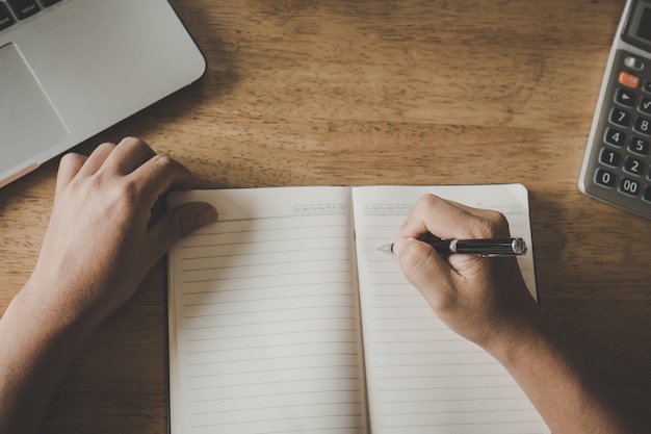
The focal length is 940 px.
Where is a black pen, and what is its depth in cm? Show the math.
Position in the image: (472, 247)
Opposite edges: (381, 246), (525, 247)
Apparent size = √((525 - 381)² + (247 - 246)²) = 144 px
True size ≈ 11.5 cm
Depth = focal length · true size / apparent size = 940 · 11.5 / 144 = 75.1 cm
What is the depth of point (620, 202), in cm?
86.7
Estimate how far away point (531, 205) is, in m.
0.877
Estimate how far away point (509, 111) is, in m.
0.898
